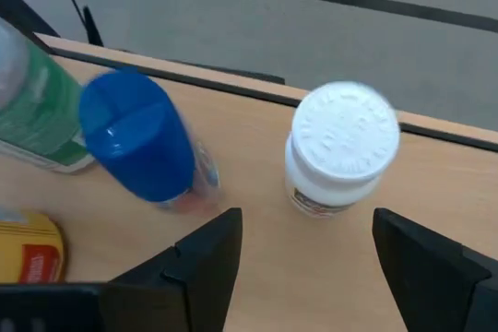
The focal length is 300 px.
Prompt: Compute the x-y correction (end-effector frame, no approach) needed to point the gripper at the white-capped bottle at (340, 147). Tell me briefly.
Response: Approximately 1.3 cm right and 2.0 cm up.

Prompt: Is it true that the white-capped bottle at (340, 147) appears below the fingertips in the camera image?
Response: No.

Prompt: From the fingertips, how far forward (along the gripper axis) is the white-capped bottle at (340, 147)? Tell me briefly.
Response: Approx. 2.3 cm.

